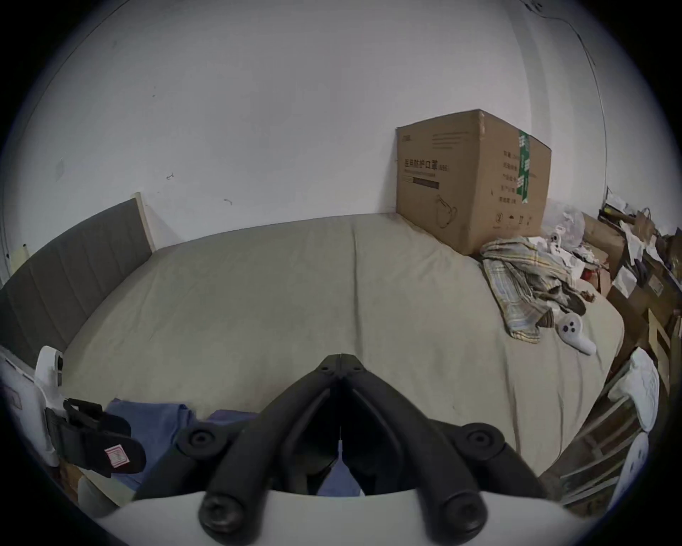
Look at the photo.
[INFO] range delta the spot at x=177, y=346 minus the spot at x=224, y=385: 5.7 cm
[INFO] direct distance the spot at x=224, y=385–the spot at x=384, y=335: 28.2 cm
[INFO] far object the spot at x=384, y=335 vs the spot at x=500, y=273: the spot at x=500, y=273
